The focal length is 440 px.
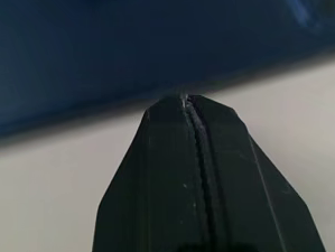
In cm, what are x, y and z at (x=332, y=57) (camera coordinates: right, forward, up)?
(5.1, 13.8, 2.1)

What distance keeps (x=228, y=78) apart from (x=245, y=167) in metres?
0.059

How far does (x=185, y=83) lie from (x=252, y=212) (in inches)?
2.40

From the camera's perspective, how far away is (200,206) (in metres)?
0.064

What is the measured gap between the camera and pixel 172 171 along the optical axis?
6.8 centimetres

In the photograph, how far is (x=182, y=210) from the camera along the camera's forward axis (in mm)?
63

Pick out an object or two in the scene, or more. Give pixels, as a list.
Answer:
- phone (128, 15)

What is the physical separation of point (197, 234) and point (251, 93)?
73 millimetres

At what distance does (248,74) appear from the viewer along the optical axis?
0.418ft

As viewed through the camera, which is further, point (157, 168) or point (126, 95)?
point (126, 95)

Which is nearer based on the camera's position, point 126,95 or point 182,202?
point 182,202

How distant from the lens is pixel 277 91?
5.07 inches

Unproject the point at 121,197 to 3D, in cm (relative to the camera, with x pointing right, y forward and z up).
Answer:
(-0.7, 6.6, -1.0)

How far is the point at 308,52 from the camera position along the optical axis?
0.134 meters

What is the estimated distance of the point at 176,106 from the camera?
0.085 meters

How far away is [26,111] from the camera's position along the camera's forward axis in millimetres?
107
